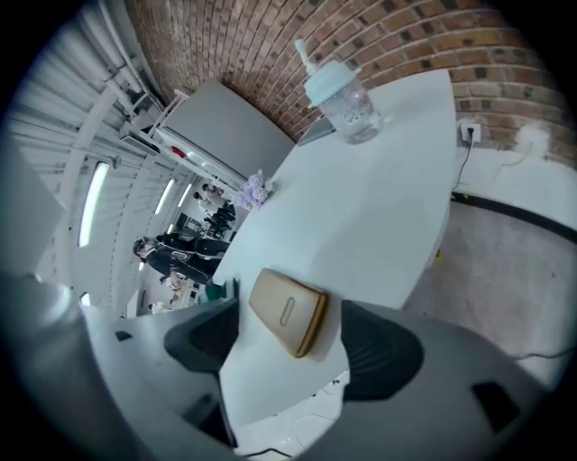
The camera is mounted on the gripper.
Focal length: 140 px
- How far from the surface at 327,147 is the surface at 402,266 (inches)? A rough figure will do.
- approx 14in
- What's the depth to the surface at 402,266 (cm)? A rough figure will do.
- Depth: 10cm.
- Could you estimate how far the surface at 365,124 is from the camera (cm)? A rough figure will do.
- The surface at 365,124 sits about 19cm away.
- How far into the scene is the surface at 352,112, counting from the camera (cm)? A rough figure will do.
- Estimated at 17cm.
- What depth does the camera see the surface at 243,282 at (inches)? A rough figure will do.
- The depth is 13in.
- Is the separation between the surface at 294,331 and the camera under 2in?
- nope
